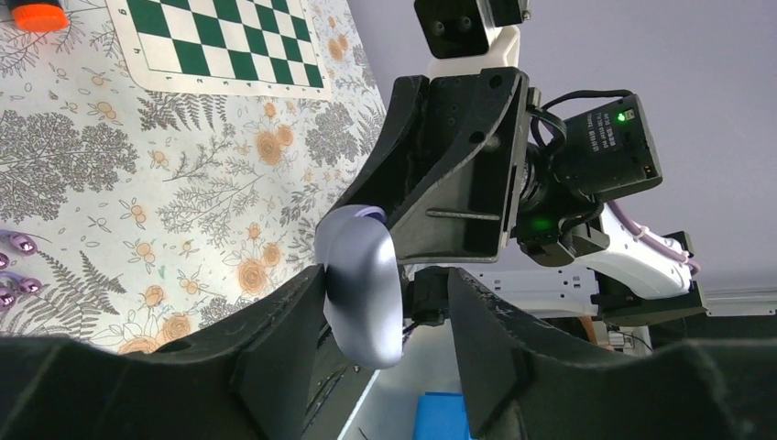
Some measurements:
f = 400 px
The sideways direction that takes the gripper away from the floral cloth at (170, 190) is right.
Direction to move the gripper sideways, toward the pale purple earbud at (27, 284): left.
